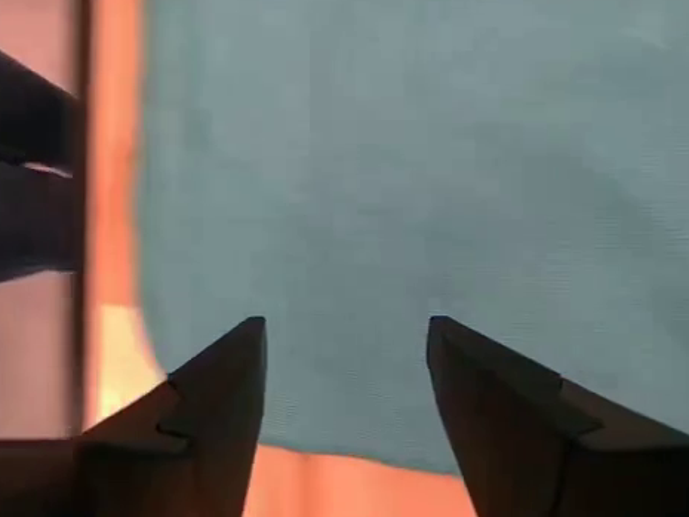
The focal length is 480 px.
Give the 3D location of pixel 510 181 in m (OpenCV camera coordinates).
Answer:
(0.053, -0.025, 0.160)

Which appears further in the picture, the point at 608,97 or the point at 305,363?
the point at 305,363

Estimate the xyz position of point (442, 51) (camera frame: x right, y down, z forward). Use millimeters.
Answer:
(33, -71, 168)

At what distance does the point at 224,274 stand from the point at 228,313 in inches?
0.63

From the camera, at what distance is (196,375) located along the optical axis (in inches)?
2.82

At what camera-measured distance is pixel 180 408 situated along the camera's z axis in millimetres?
62

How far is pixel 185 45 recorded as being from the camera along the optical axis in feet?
0.67

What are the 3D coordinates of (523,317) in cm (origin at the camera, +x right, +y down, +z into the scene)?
(5.7, 1.9, 15.9)

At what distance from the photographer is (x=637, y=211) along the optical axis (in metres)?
0.15

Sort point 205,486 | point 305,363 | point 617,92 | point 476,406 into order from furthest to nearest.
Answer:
1. point 305,363
2. point 617,92
3. point 476,406
4. point 205,486

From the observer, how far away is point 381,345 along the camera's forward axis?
0.575ft

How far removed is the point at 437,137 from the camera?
168 millimetres

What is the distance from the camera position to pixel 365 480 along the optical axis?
0.18 meters

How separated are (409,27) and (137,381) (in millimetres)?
186

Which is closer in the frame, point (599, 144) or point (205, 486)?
point (205, 486)

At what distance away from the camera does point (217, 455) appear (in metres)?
0.06

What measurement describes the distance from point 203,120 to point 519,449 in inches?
7.00

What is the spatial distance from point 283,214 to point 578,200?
102 millimetres

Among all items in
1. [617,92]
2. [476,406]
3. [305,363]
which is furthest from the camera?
[305,363]

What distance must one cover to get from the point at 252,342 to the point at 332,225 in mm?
101

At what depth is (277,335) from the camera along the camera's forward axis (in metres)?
0.19

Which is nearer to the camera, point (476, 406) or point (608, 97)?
point (476, 406)

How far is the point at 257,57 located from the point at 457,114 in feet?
0.28
